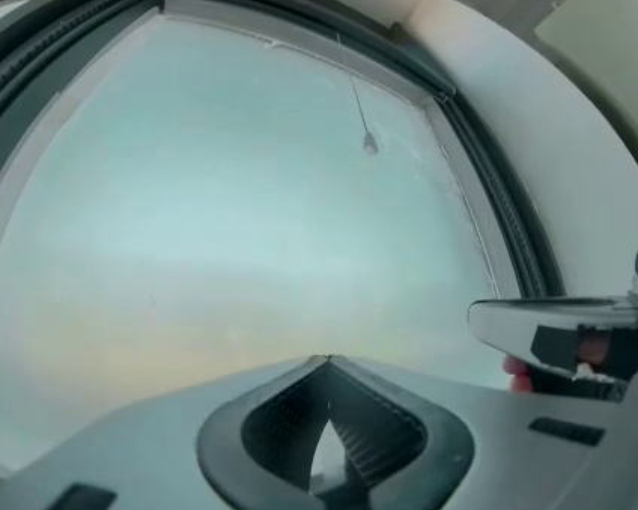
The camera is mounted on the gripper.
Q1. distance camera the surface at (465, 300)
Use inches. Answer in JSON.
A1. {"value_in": 13.1}

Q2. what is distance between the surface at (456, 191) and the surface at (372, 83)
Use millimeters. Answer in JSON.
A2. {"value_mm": 367}

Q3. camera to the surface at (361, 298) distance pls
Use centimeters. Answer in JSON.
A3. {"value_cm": 24.8}

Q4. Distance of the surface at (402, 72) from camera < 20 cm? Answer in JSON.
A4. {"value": false}

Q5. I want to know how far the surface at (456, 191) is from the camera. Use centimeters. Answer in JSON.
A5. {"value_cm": 46.8}

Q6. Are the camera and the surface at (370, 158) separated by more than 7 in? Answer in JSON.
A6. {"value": true}

